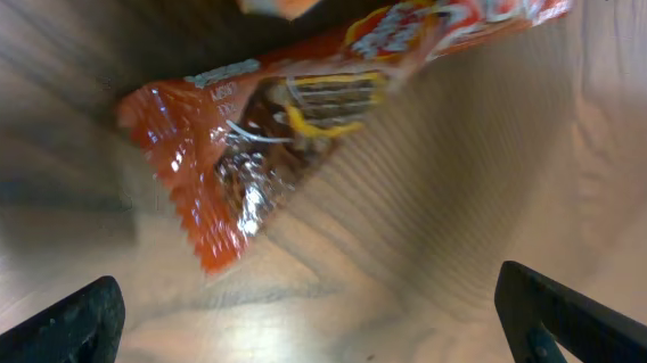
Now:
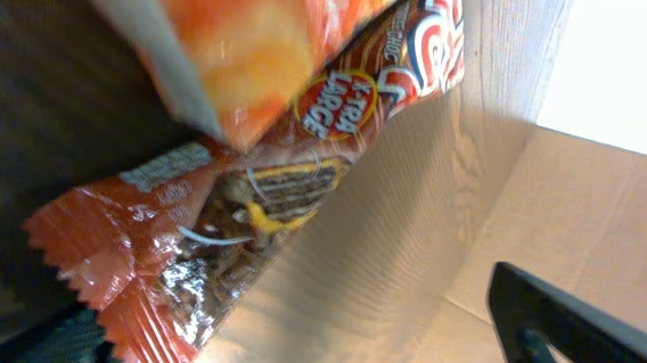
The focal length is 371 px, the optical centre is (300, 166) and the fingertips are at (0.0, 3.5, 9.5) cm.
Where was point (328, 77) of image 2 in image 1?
[388, 10]
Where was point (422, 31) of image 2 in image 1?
out of view
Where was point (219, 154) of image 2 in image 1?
[266, 65]
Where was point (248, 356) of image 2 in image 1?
[319, 285]
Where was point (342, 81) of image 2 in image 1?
[401, 10]
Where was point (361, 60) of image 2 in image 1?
out of view
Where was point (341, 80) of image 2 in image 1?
[400, 10]
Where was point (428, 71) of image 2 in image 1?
out of view
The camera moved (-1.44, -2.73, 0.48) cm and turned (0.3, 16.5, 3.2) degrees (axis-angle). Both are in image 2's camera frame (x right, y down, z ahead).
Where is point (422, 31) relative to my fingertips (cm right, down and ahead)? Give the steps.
Match in image 1: out of view, so can't triangulate
Depth ≈ 12.6 cm
Right of the camera = (x - centre x) · depth / focal length = (422 - 300) · 12.6 / 371 = 4.1 cm
Down from the camera = (y - centre y) · depth / focal length = (31 - 166) · 12.6 / 371 = -4.6 cm
From the fingertips = (right, down, depth) - fingertips = (4.1, -4.6, 12.6) - (0.0, 3.5, 9.5) = (4.1, -8.1, 3.1) cm
Would the fingertips close on that exact spot? no
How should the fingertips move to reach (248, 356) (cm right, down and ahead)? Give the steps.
Match in image 1: (319, 285)
Lens distortion: small
Without the rotation = (319, 285) rotated by (-0.3, -16.5, -3.2) degrees = (217, 292)
Parallax in y = 292 - 356 = -64 px
Pixels from centre = 292 - 166 = 126 px
Depth = (focal length · move down - pixels from centre · move ahead) / parallax = (371 · (-2.73) - 126 · 0.48) / (-64) = (-1012.83 - 60.48) / (-64) = -1073.31 / (-64) = 16.8 cm
Right of the camera = (x - centre x) · depth / focal length = (248 - 300) · 16.8 / 371 = -2.4 cm
Down from the camera = (y - centre y) · depth / focal length = (356 - 166) · 16.8 / 371 = 8.6 cm
From the fingertips = (right, down, depth) - fingertips = (-2.4, 8.6, 16.8) - (0.0, 3.5, 9.5) = (-2.4, 5.1, 7.3) cm
Would the fingertips close on that exact spot? no
